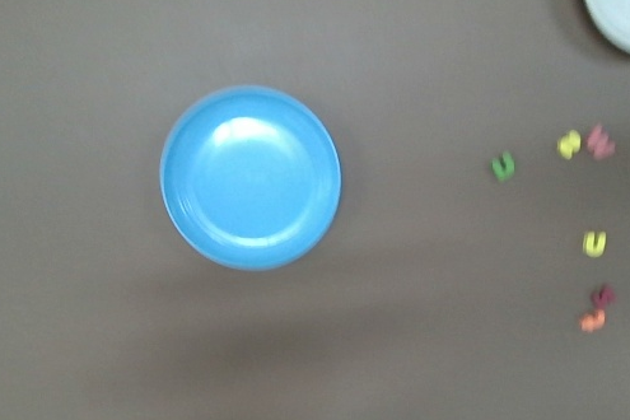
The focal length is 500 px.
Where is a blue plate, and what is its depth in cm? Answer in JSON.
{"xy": [251, 178], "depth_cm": 56.2}
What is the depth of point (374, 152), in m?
0.567
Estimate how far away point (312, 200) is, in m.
0.565
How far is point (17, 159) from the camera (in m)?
0.551
